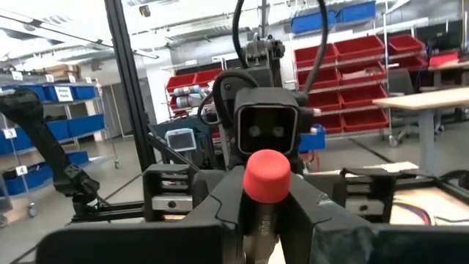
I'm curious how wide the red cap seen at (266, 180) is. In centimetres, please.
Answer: About 1.4 centimetres, judging by the image.
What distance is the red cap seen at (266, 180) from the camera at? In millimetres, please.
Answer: The depth is 68 millimetres.
